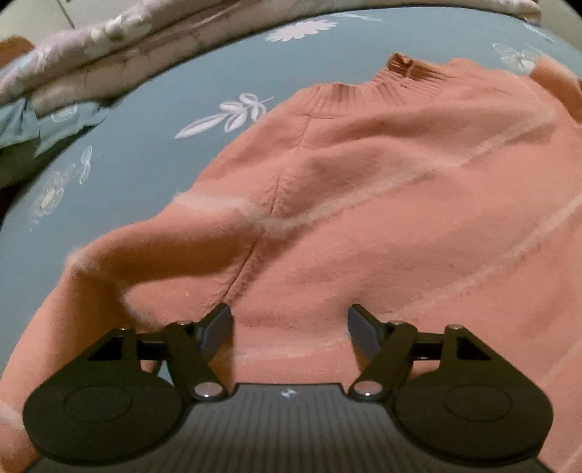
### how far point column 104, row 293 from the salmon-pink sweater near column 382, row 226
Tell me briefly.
177 mm

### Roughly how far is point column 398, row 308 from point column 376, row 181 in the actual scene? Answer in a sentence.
That's roughly 90 mm.

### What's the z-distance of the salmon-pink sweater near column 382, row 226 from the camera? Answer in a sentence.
It's 165 mm away.

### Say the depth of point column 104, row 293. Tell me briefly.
Estimated at 131 mm.

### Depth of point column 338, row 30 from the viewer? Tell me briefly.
373 mm.

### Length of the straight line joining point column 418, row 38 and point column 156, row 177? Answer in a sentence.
It comes to 460 mm.

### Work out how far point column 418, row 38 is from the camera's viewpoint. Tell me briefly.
Roughly 317 mm.

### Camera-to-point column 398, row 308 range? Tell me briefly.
Depth: 141 mm.

